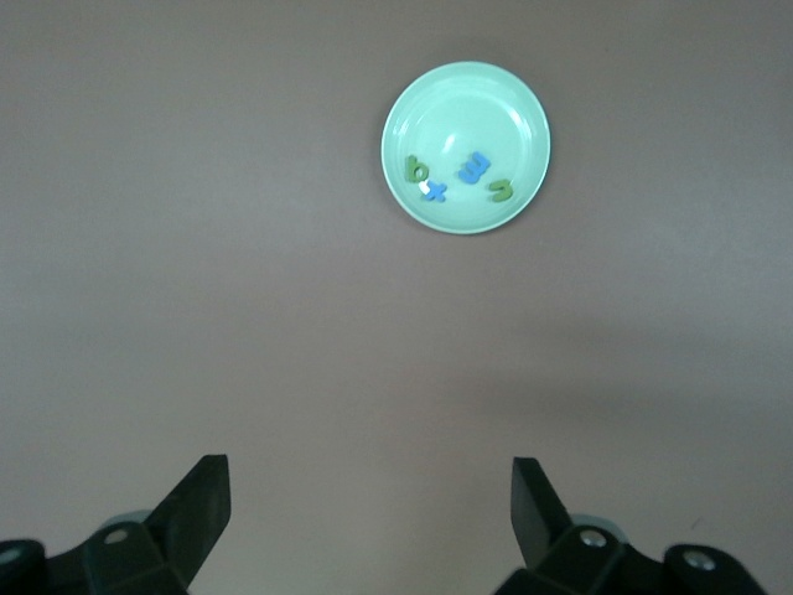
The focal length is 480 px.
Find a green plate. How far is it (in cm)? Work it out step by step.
Position in the image: (465, 93)
Edges: (465, 62), (465, 234)
Apparent size = 234 - 62 = 172 px
Physical size ≈ 20.2 cm
Depth = focal length × physical size / apparent size = 480 × 20.2 / 172 = 56.4 cm
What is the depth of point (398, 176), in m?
0.590
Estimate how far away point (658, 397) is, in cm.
60.3
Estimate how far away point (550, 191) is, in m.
0.589
